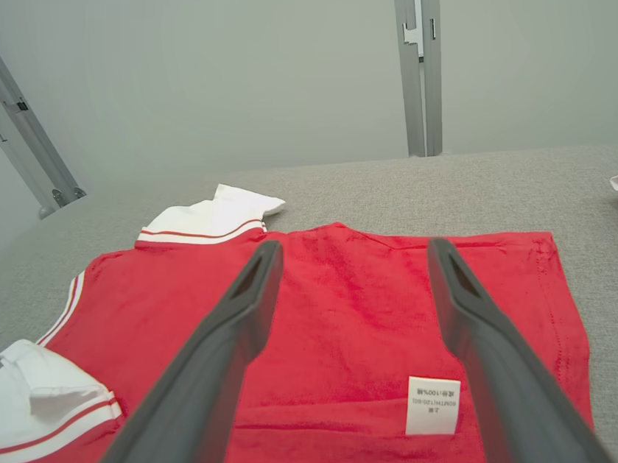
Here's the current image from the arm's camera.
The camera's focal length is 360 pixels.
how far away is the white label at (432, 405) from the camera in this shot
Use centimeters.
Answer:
18.5cm
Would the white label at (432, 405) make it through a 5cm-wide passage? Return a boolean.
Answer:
True
